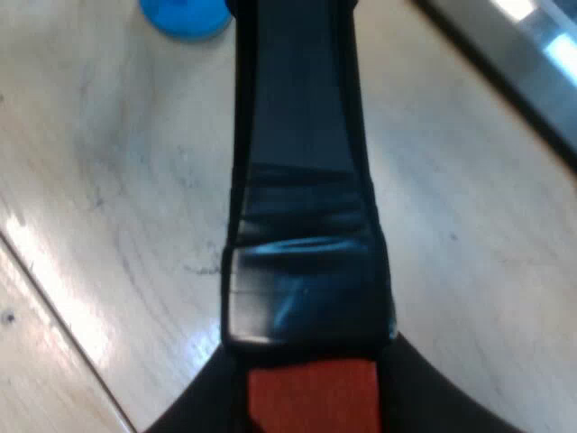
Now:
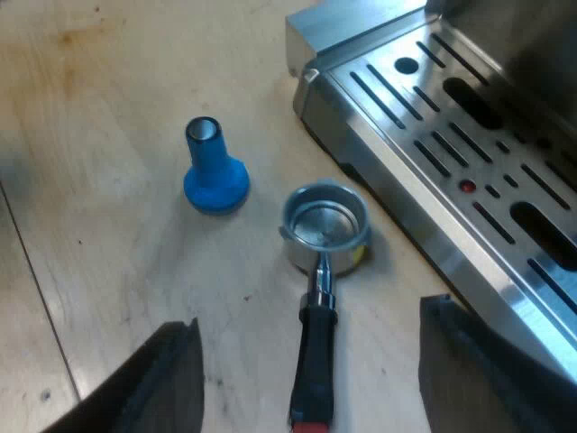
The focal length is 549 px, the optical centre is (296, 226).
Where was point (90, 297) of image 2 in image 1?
[37, 176]
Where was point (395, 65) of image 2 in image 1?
out of view
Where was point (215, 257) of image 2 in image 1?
[203, 106]
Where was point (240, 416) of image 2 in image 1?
hidden
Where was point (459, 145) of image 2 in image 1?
out of view
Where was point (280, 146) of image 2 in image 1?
out of view
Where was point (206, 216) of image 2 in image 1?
[179, 46]
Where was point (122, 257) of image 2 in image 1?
[69, 115]
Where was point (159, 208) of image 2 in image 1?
[107, 37]
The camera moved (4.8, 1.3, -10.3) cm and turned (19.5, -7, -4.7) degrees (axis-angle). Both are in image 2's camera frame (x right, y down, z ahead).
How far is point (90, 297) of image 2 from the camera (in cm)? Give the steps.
Match in image 1: (37, 176)
Lens distortion: small
Corrected for the turn = (37, 176) rotated by (-19.5, 7, 4.7) degrees = (108, 346)
Shift in y = 346 - 297 = 49 px
Pixels from centre = 346 - 226 = 120 px
Depth = (focal length × move down - pixels from centre × move ahead) / shift = (549 × 1.3 - 120 × (-10.3)) / 49 = (713.7 - (-1236)) / 49 = 1949.7 / 49 = 39.8 cm
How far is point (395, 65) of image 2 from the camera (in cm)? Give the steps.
Match in image 1: out of view, so can't triangulate
Depth by eye ≈ 42.9 cm
